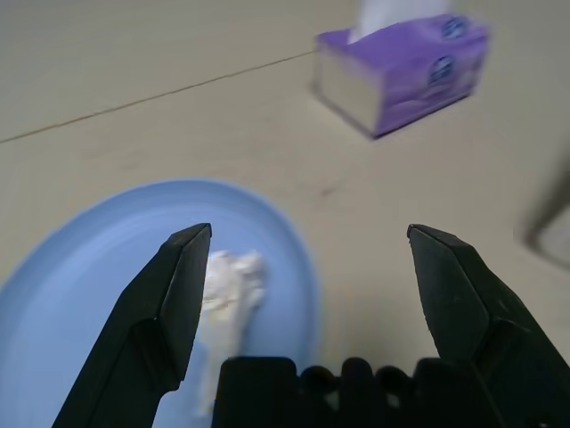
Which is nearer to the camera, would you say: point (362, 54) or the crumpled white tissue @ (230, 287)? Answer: crumpled white tissue @ (230, 287)
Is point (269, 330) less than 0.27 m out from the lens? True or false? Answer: true
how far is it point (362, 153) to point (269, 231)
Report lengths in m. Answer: 0.123
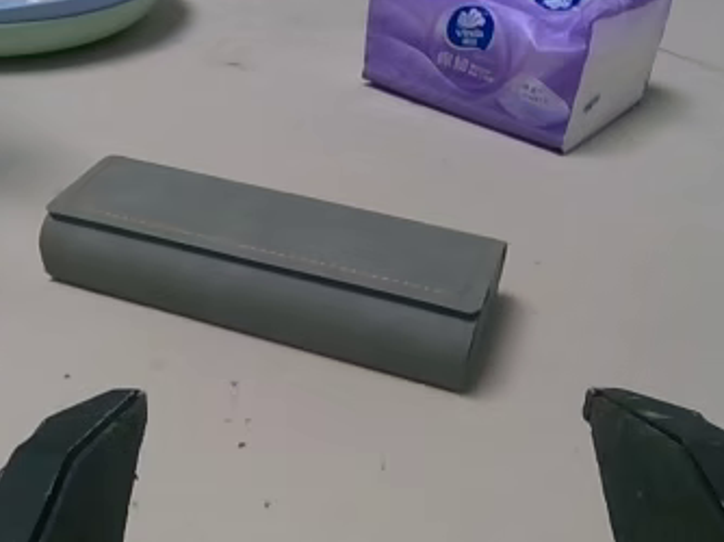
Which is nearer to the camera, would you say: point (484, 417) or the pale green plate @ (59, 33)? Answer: point (484, 417)
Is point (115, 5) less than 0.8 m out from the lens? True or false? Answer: true
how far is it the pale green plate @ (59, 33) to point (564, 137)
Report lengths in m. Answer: 0.261
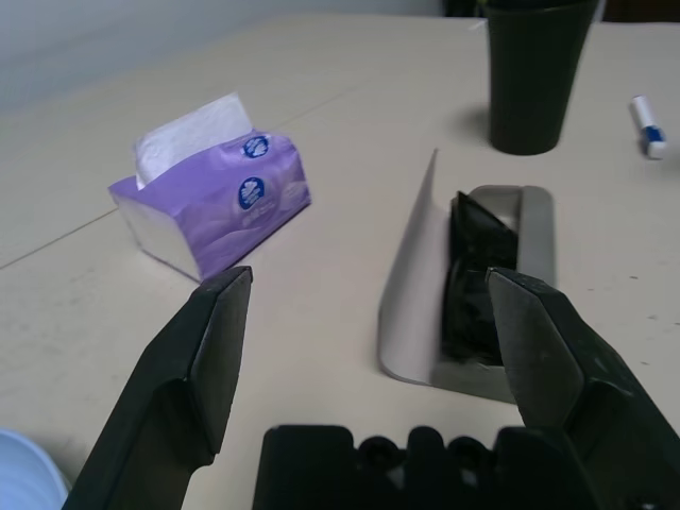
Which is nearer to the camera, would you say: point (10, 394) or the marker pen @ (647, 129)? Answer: point (10, 394)
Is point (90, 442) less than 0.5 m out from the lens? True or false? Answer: true
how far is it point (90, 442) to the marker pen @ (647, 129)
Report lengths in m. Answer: 0.449
